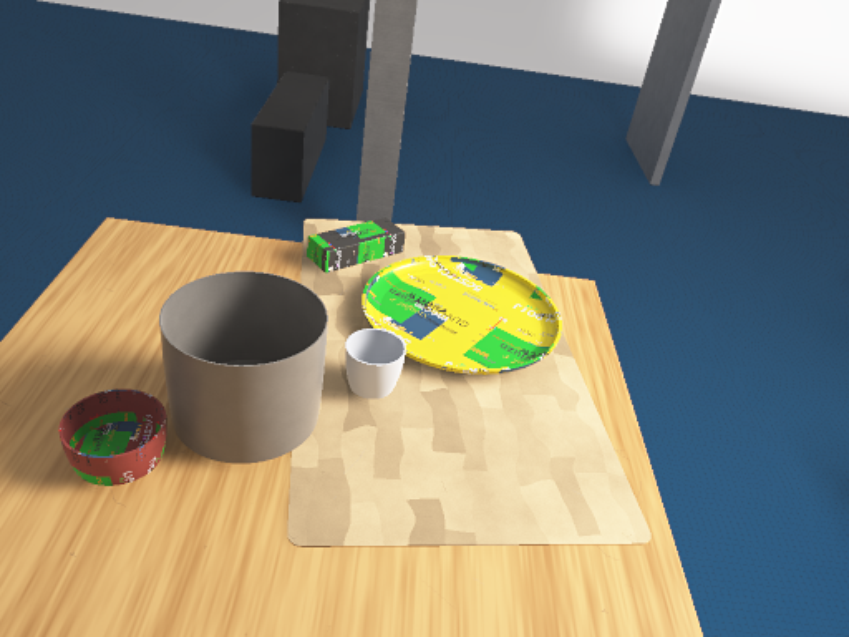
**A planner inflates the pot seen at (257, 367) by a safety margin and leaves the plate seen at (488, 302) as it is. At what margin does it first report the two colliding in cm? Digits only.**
8

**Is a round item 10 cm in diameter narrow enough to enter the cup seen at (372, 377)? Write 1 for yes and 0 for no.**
0

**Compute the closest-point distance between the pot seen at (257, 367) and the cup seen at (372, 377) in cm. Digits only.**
2

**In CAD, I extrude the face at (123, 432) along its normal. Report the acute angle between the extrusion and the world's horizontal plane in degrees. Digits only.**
90

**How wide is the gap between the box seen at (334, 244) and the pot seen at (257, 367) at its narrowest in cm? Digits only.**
16

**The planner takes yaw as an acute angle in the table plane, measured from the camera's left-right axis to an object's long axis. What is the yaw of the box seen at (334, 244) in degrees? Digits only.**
38

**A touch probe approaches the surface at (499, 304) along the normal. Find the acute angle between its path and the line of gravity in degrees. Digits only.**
0

